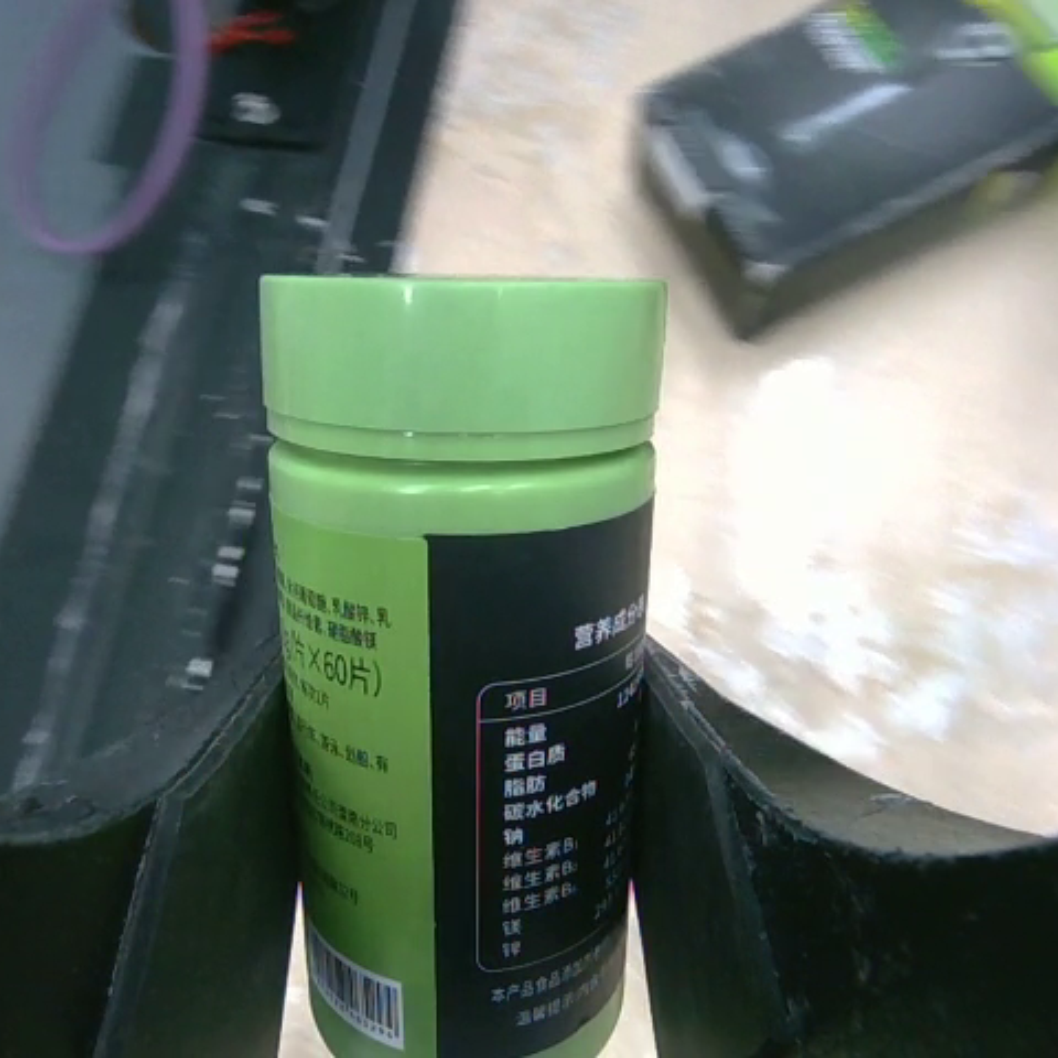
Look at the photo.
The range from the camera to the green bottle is 3 inches.
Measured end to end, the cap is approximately 2 inches.
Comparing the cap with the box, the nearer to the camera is the cap.
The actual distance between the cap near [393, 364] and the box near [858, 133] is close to 12 inches.
